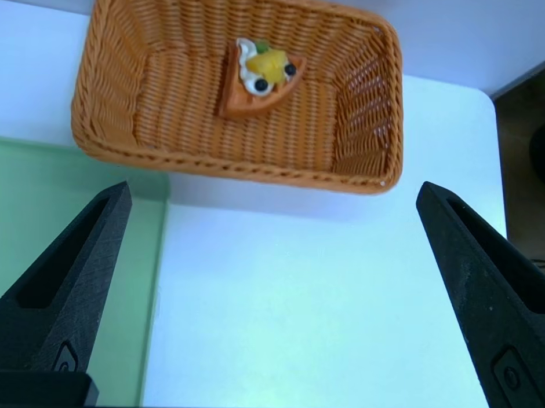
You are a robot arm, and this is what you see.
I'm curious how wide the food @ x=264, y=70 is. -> 72 millimetres.
